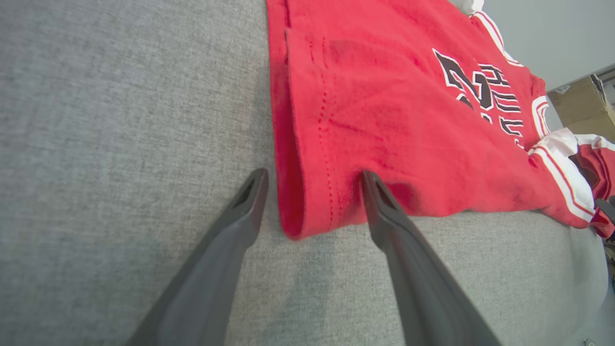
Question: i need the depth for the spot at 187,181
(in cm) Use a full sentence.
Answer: The depth of the spot at 187,181 is 8.5cm.

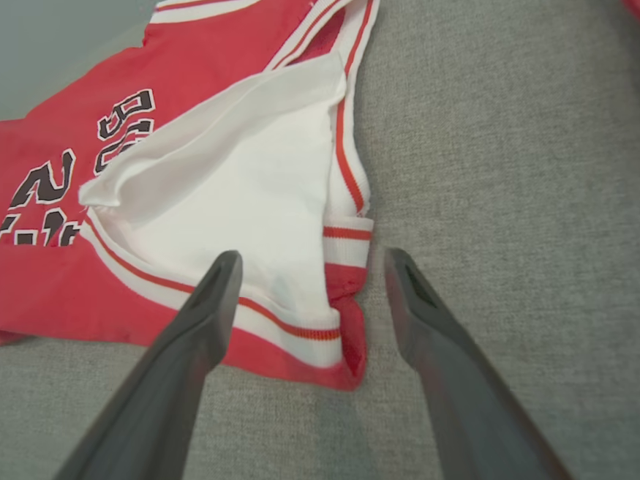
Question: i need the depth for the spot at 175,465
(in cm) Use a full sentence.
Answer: The depth of the spot at 175,465 is 6.5cm.

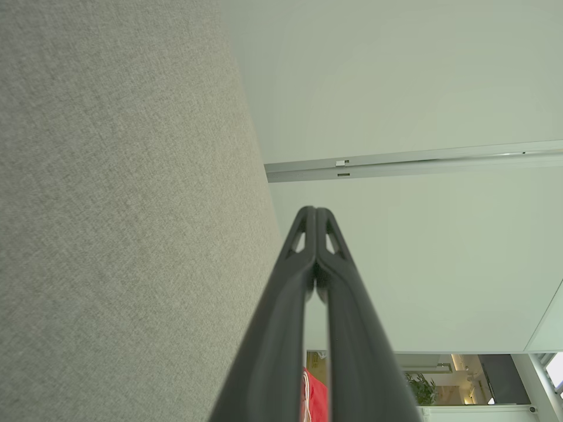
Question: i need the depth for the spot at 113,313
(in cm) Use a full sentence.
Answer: The depth of the spot at 113,313 is 15.7cm.

